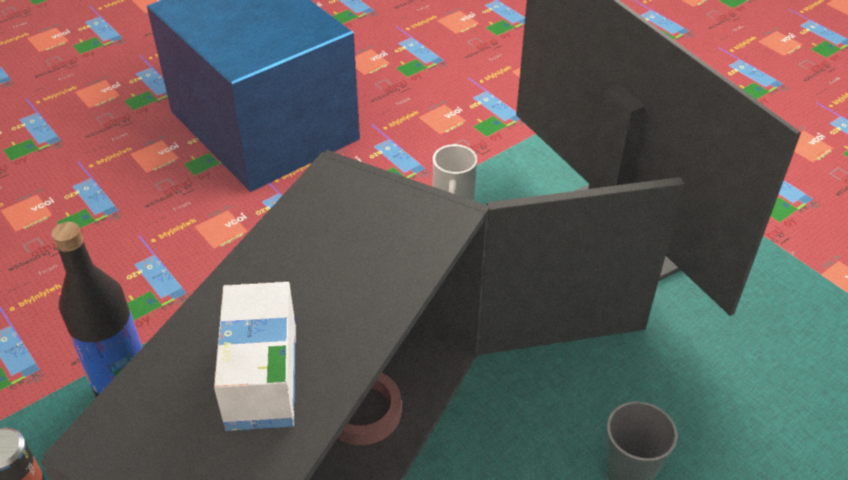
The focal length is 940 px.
Find the distance between the monitor near (656, 129) and the box near (256, 357).
A. 118 cm
B. 36 cm
C. 212 cm
D. 66 cm
D
What's the range from the camera to the monitor near (656, 129)?
A. 125 cm
B. 67 cm
A
the depth at the bottle near (94, 311)?
A. 59 cm
B. 110 cm
C. 208 cm
B
What's the depth to the spot at pixel (125, 358)?
A. 64 cm
B. 117 cm
B
Need depth of the box near (256, 357) from the camera.
A. 49 cm
B. 87 cm
C. 152 cm
B
i need the depth for the spot at pixel (0, 433)
A. 396 cm
B. 205 cm
C. 106 cm
C
